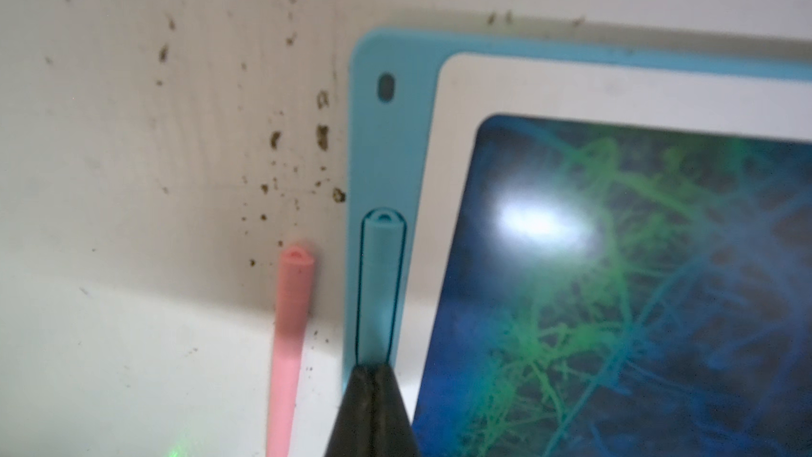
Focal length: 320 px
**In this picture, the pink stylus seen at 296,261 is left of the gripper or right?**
Left

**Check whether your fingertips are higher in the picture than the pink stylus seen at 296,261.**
No

